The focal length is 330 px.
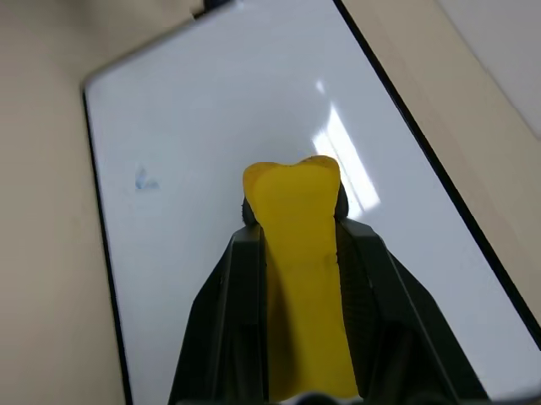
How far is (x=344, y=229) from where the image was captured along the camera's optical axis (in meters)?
0.088

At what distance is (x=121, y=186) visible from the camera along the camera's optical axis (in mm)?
224

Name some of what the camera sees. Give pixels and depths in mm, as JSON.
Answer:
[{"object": "eraser", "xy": [296, 245], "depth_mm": 91}]

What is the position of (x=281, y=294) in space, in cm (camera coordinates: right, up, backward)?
(0.4, -2.4, -8.7)

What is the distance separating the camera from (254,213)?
9.5 centimetres

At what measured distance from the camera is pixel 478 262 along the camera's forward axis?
0.506ft

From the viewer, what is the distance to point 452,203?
167 millimetres

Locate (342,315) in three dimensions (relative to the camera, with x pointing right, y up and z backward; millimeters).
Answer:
(20, -29, -86)

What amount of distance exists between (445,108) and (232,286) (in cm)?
18.3

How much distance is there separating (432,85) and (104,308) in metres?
0.243

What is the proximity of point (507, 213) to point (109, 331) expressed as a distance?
9.14 inches

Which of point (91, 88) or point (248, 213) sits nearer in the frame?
point (248, 213)

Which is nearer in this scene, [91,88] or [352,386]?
[352,386]

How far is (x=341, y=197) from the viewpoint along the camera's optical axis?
101 millimetres

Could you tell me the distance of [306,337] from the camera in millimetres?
83

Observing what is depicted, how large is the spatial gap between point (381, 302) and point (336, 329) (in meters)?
0.024

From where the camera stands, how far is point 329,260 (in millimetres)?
91

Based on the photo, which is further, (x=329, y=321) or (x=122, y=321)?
(x=122, y=321)
